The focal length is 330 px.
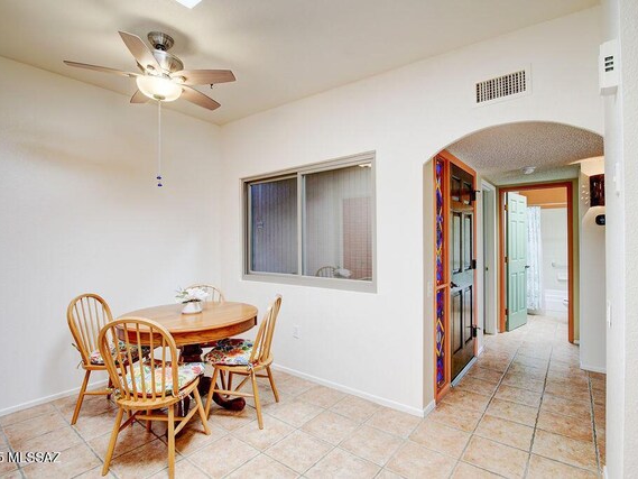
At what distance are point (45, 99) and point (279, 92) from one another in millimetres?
1944

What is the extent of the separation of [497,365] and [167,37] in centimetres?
423

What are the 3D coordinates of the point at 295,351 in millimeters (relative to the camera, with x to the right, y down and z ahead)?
(-234, 1126, 3297)

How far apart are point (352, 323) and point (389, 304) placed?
1.35 feet

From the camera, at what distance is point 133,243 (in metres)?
3.27

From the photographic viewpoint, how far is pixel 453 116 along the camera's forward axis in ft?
7.68

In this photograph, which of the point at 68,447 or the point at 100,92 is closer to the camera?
the point at 68,447

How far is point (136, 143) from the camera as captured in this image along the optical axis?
3286mm

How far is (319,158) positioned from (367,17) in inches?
49.5

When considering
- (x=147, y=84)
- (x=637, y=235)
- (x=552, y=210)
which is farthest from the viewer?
(x=552, y=210)

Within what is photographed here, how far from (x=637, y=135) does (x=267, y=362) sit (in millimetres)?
2322

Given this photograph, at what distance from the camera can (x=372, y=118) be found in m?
2.75

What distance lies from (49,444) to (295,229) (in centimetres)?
247

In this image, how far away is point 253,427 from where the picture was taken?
91.7 inches

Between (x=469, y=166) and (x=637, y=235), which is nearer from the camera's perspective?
(x=637, y=235)

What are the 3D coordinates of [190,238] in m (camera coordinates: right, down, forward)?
(-1.46, -0.01, 3.74)

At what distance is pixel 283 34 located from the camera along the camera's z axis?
2226 millimetres

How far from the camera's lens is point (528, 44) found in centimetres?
206

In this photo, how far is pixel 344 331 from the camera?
9.61ft

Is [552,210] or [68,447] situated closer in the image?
[68,447]

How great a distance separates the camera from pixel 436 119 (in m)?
2.41

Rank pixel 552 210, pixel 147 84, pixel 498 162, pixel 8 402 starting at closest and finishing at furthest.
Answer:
pixel 147 84
pixel 8 402
pixel 498 162
pixel 552 210

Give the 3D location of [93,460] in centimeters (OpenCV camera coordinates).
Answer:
(-135, 133, 198)
